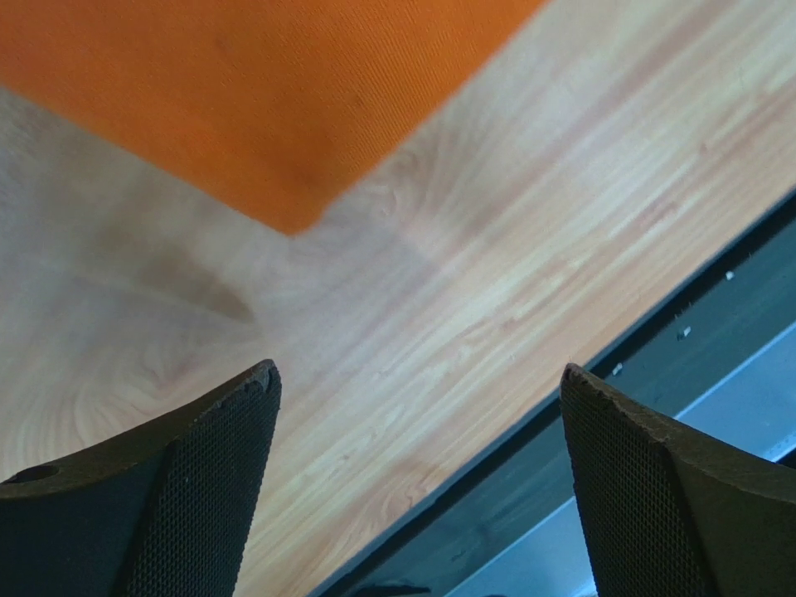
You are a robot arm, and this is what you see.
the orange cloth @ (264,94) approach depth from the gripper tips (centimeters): 1.7
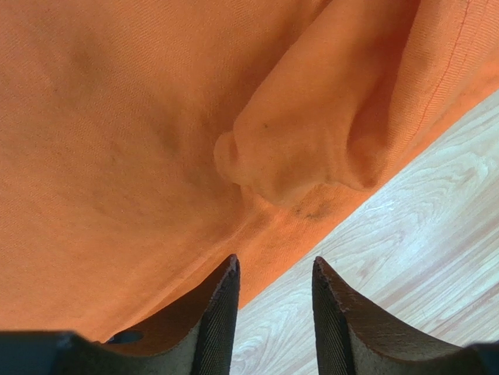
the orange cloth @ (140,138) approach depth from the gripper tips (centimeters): 2.4
